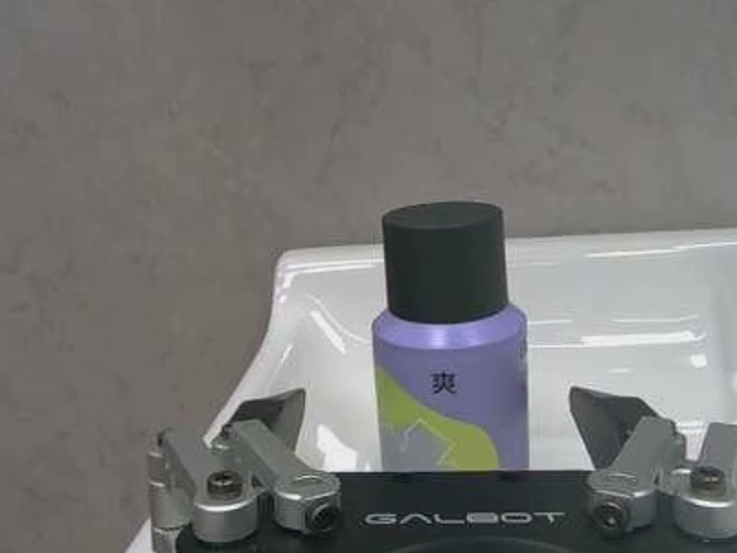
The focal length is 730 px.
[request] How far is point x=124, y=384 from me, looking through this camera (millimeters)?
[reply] 427mm.
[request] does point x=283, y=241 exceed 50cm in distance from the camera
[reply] No.
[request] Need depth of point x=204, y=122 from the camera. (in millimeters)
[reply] 375mm.
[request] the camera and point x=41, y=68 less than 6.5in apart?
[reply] No.
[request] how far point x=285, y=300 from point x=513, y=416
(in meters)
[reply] 0.174m.
